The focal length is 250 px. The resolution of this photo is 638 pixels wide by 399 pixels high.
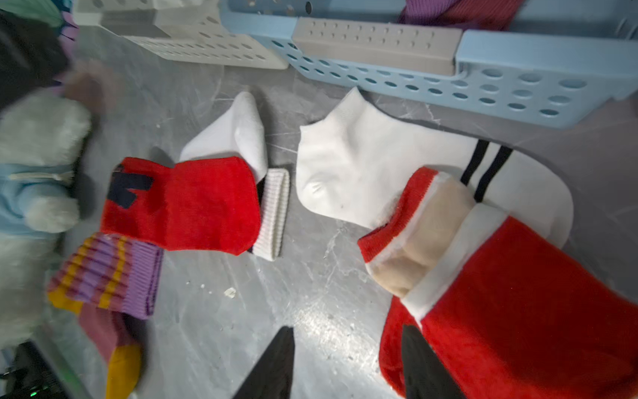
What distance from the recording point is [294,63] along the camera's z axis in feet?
0.639

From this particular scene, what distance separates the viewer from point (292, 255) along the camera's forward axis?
0.213 metres

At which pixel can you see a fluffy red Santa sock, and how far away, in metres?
(514, 328), 0.109 metres

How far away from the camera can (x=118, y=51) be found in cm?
39.3

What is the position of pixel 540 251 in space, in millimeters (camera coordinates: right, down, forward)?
(108, 24, 114)

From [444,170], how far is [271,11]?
15.8 cm

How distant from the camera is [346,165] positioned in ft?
0.629

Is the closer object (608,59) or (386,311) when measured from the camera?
(608,59)

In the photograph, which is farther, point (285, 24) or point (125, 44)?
point (125, 44)

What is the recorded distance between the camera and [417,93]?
0.159m

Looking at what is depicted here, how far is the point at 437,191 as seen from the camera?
0.478ft

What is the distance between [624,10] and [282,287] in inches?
10.72

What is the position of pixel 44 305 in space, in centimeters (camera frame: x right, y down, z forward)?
(-37.7, 13.6, 38.7)

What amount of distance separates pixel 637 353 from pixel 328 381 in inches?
6.57

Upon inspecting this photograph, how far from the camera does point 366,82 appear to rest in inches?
6.84

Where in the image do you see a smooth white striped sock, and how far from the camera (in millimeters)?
[359, 171], 189 millimeters

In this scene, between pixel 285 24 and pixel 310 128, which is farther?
pixel 310 128

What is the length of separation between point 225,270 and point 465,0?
0.897ft

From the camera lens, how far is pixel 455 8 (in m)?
0.156
